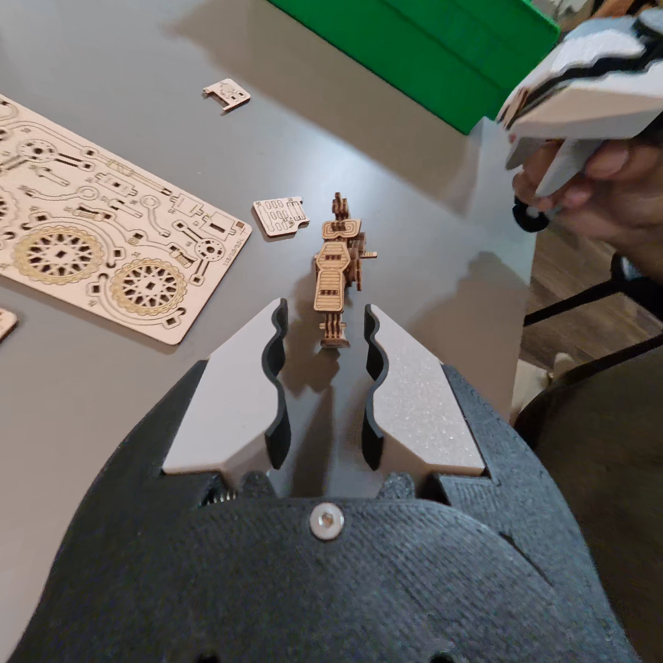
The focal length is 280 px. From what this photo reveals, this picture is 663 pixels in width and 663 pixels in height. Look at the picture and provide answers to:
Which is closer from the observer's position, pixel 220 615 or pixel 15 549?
pixel 220 615

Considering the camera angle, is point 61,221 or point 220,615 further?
point 61,221

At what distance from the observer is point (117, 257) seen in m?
0.146

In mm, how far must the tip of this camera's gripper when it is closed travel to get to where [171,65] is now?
226

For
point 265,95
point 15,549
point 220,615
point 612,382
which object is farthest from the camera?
point 265,95

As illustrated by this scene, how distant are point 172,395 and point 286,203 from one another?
160 mm

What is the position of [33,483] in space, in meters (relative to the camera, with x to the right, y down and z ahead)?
(-0.116, 0.060, 0.109)

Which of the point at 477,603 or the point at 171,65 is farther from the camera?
the point at 171,65

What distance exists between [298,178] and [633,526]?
297 millimetres

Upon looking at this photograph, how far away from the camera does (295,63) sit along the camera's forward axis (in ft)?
0.859

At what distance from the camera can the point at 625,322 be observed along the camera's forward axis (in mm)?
1742

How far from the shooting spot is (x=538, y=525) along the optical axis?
5.3 cm

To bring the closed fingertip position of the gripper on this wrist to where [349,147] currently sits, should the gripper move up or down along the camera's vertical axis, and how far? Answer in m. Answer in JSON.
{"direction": "up", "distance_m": 0.149}

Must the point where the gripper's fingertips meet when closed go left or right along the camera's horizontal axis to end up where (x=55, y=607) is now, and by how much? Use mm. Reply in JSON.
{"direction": "left", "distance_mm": 43}

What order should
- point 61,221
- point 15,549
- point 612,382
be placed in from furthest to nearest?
1. point 612,382
2. point 61,221
3. point 15,549

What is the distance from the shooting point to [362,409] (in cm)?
16.7

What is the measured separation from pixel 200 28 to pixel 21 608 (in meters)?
0.374

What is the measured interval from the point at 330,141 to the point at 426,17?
0.497 feet

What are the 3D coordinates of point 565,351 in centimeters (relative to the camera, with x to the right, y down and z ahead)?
(121.0, 10.3, 143.9)

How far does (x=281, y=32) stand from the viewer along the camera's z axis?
271 millimetres

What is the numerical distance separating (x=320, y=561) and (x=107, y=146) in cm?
23.3

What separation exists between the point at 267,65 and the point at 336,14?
0.332ft

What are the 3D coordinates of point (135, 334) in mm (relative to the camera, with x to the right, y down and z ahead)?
(-98, 1, 139)

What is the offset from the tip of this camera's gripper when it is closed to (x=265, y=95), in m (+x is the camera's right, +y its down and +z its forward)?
(-0.055, -0.183, 0.080)

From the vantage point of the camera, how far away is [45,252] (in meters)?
0.135

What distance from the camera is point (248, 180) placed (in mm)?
196

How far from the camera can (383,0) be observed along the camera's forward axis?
0.832 ft
